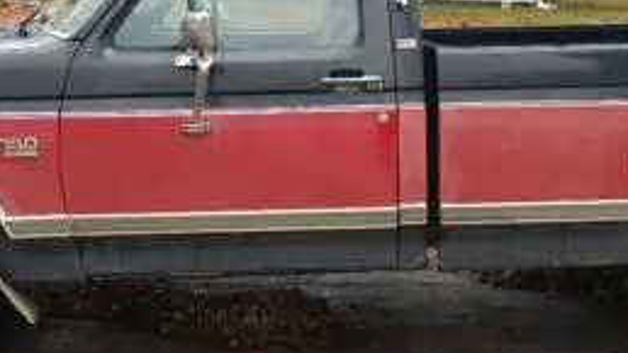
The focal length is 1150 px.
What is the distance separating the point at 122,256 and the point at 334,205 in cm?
82

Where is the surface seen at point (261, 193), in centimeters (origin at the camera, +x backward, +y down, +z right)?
(-427, 6, -19)

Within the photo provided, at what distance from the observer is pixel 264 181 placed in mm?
4256

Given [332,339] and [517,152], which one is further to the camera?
[332,339]

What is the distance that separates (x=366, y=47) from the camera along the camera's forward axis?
4.25 meters

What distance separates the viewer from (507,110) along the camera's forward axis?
4.21m

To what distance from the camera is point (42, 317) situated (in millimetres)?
5409

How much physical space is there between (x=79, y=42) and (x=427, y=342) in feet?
6.67

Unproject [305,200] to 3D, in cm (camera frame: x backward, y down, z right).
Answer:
(-429, 9, -3)

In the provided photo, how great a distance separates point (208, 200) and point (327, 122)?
523mm

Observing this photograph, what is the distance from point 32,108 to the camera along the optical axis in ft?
13.8

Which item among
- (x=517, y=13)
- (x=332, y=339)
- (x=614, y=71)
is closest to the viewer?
(x=614, y=71)

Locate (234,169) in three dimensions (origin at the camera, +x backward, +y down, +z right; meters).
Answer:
(-4.24, -0.03, -0.29)

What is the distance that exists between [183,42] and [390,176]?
35.6 inches

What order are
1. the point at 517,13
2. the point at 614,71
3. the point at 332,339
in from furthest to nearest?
the point at 517,13 → the point at 332,339 → the point at 614,71

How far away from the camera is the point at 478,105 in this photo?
13.8 feet

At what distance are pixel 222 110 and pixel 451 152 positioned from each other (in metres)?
0.85

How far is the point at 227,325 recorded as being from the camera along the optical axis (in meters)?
5.28

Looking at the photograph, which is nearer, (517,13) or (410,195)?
(410,195)

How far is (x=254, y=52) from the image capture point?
4.28 m

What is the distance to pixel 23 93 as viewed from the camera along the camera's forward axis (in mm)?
4211

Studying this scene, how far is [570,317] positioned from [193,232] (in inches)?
82.2
